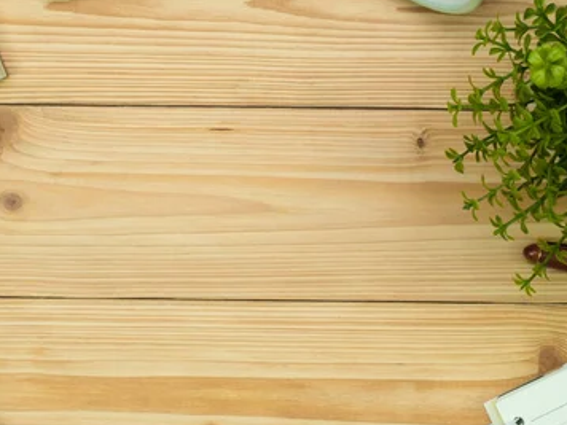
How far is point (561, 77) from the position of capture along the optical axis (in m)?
0.55

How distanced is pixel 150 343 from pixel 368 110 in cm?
23

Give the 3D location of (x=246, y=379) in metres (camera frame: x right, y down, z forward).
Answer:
(-0.03, 0.12, 0.74)

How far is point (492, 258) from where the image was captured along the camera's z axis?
2.44 feet

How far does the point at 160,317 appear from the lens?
735 millimetres

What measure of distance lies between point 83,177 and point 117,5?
124 millimetres

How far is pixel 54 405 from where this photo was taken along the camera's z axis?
28.9 inches

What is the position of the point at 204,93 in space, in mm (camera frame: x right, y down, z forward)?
(-56, -85, 733)

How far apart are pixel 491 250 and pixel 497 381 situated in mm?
93

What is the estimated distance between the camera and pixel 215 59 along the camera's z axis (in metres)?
0.73

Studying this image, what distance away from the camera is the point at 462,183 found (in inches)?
29.1

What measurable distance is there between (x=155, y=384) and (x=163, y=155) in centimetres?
16

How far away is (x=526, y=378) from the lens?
2.46 ft

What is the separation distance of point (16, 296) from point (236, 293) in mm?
156

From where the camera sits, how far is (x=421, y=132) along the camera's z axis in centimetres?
74

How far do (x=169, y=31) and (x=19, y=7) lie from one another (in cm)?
11

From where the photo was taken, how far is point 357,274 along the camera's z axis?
741 mm

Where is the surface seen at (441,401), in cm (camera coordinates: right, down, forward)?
(11, 14, 75)
